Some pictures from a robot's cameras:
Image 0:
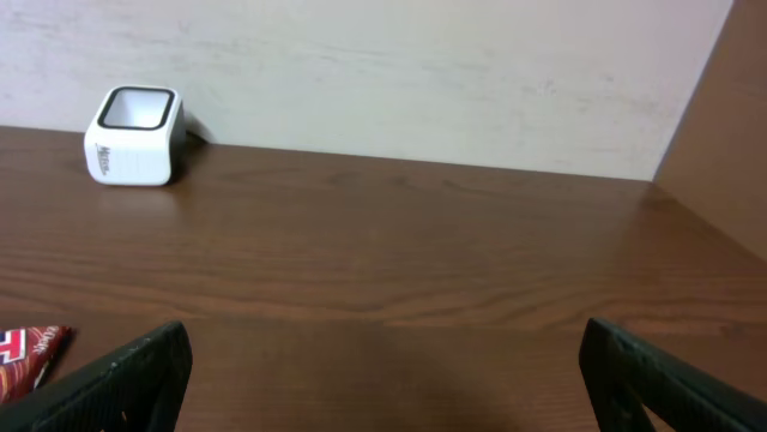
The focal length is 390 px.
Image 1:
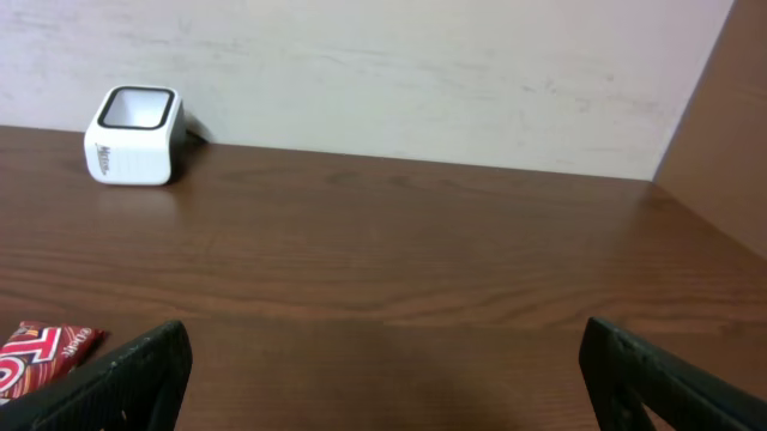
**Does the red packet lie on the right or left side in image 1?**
Left

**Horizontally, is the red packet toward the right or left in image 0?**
Left

